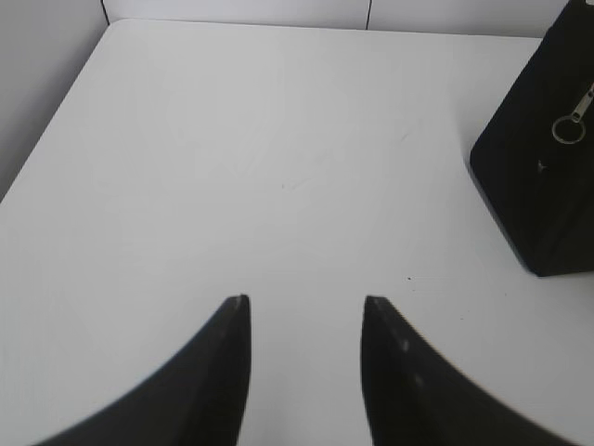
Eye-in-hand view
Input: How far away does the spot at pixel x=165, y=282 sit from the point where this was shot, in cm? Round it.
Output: About 39 centimetres.
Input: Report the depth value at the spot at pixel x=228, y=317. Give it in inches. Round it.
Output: About 4 inches.
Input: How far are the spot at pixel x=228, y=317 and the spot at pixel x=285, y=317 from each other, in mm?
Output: My estimate is 275 millimetres.
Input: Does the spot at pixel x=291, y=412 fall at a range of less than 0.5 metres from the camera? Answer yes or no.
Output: Yes
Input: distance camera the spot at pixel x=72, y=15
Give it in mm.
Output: Its depth is about 607 millimetres.
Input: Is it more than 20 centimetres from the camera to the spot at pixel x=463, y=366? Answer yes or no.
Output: Yes
